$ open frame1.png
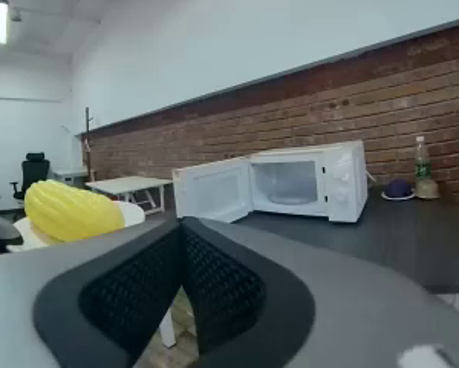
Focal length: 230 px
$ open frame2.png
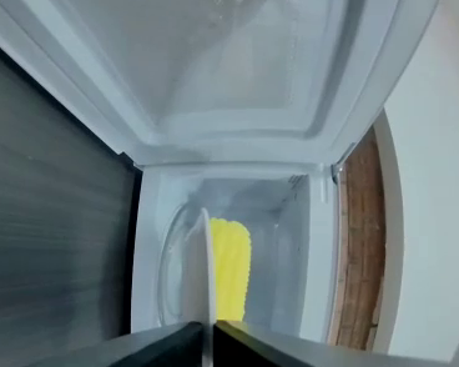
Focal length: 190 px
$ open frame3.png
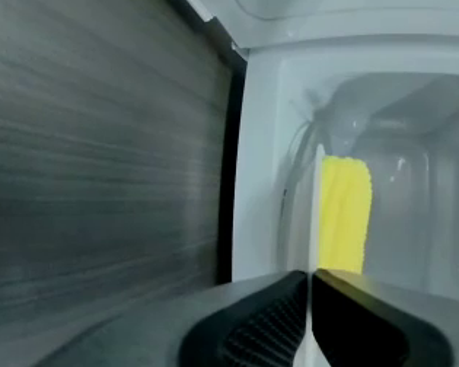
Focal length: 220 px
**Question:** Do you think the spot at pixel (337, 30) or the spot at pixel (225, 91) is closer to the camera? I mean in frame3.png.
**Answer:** The spot at pixel (337, 30).

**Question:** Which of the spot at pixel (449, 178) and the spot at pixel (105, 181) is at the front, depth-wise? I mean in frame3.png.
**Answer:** The spot at pixel (105, 181).

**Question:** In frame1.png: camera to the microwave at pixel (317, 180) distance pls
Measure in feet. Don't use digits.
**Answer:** Three feet.

